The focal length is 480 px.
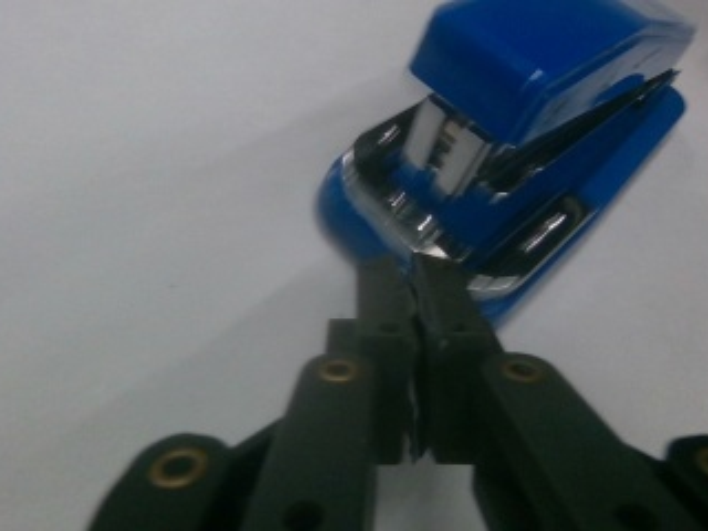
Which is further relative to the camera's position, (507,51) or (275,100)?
(275,100)

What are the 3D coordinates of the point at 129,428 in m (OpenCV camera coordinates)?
(-0.044, 0.032, 0.093)

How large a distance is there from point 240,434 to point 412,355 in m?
0.04

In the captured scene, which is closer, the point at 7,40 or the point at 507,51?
the point at 507,51

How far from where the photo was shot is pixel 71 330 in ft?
0.33

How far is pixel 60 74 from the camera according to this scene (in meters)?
0.14

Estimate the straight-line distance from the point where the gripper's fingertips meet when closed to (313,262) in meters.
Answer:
0.02

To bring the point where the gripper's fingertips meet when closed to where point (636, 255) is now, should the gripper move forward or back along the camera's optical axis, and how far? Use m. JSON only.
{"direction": "forward", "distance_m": 0.026}

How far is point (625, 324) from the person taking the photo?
0.13 m

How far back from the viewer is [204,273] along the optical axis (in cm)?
11.3

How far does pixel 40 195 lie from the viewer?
11.6cm

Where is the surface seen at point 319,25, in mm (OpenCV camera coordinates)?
(-12, -85, 170)

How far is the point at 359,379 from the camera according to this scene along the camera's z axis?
0.06 metres

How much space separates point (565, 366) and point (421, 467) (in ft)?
0.15

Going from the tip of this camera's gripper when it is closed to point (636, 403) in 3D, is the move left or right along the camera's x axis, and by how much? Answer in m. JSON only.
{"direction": "right", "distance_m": 0.058}

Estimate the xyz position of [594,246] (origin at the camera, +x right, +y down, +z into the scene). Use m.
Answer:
(0.069, -0.005, 0.138)

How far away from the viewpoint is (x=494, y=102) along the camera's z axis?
0.08 m

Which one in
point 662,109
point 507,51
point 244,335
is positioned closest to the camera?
point 507,51

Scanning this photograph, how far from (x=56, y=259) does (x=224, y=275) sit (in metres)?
0.04

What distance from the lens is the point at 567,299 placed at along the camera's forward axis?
12.6 centimetres

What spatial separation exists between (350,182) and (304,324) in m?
0.04

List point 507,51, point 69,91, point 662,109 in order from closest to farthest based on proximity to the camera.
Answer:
1. point 507,51
2. point 69,91
3. point 662,109

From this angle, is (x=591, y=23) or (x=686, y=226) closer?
(x=591, y=23)

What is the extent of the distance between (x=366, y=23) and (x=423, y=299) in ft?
0.44

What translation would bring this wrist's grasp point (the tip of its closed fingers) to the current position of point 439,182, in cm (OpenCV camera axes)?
(0.8, -2.5, -0.9)

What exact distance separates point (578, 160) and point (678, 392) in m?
0.07

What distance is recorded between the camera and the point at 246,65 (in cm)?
15.3
